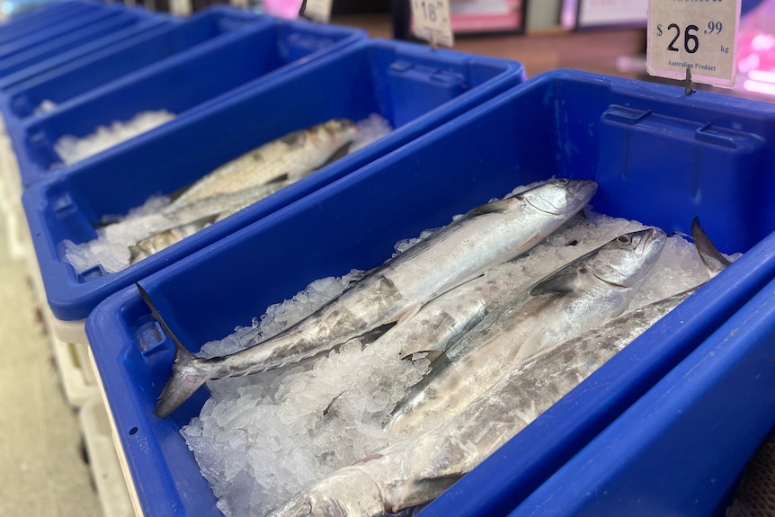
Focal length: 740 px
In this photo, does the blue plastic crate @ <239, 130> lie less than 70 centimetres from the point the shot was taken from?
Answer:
nope
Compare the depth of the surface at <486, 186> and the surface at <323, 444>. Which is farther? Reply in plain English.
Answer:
The surface at <486, 186>, it's more distant.
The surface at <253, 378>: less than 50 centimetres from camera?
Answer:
nope
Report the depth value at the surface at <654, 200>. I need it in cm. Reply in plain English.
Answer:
About 66.1 centimetres.
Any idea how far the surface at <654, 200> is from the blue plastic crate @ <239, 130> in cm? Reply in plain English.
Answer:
It's about 50.8 centimetres.
